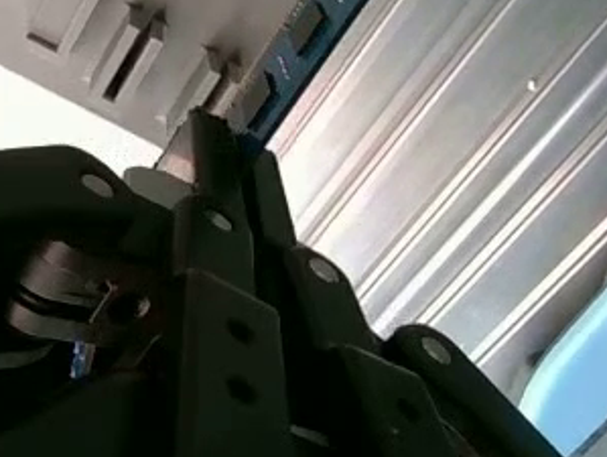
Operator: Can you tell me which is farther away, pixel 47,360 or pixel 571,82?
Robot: pixel 571,82
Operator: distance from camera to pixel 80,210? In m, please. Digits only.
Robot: 0.110
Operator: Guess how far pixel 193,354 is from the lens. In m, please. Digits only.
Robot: 0.088
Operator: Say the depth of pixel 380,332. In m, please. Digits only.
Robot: 0.428
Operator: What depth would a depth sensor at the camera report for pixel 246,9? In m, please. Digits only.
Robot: 0.322
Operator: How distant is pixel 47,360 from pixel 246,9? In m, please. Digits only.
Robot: 0.236
